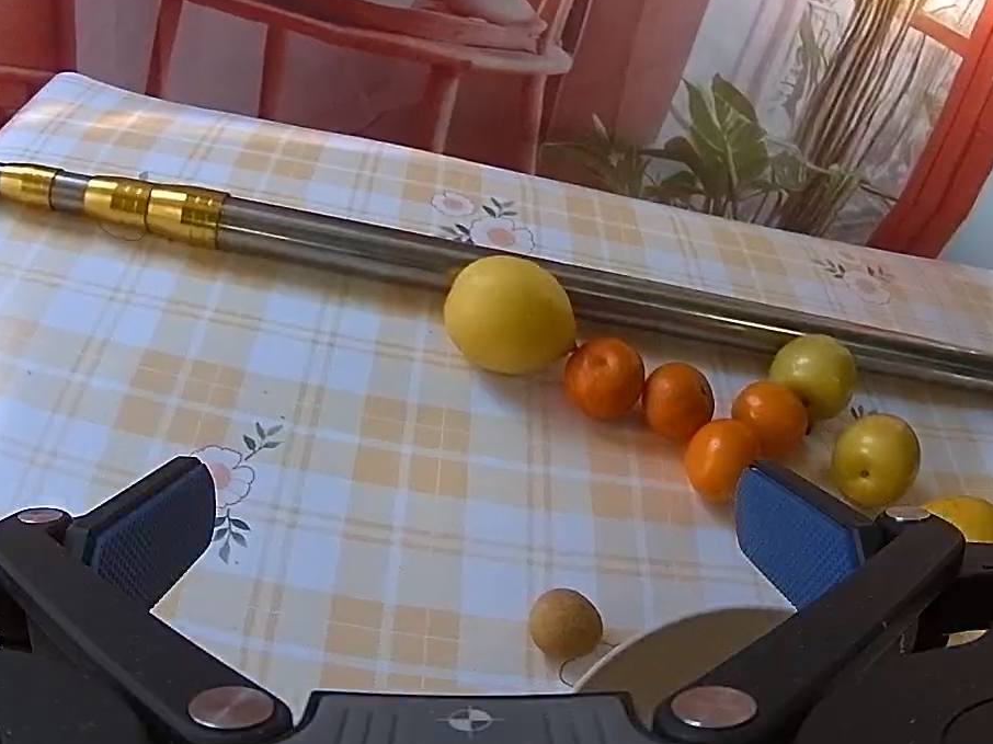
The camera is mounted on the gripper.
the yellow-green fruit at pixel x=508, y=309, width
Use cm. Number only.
5.6
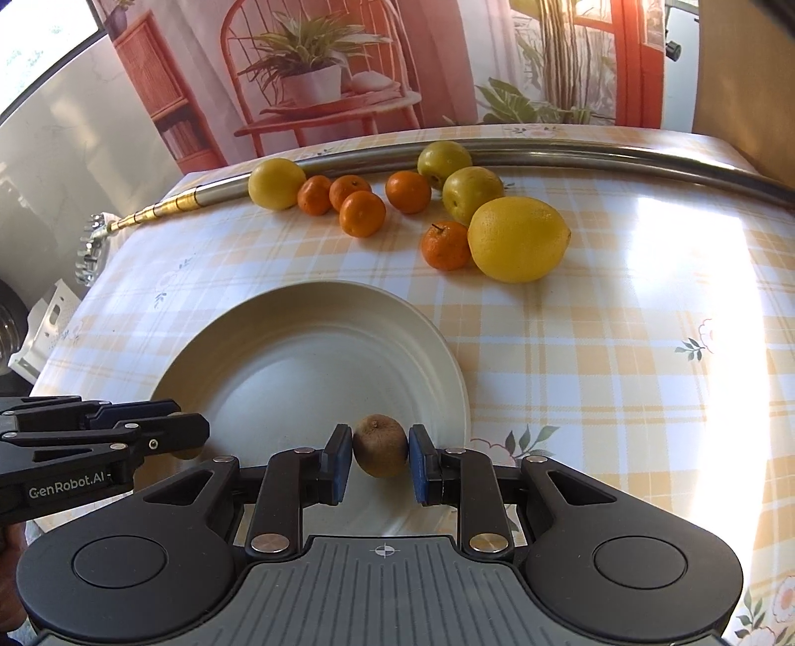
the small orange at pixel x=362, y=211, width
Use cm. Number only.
3.6
